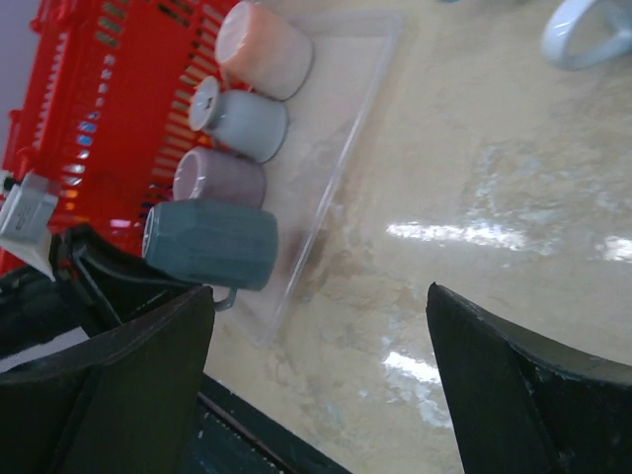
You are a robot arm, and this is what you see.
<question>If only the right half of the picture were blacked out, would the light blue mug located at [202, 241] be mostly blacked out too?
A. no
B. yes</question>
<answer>A</answer>
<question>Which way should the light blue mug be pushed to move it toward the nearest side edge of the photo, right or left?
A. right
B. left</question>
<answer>B</answer>
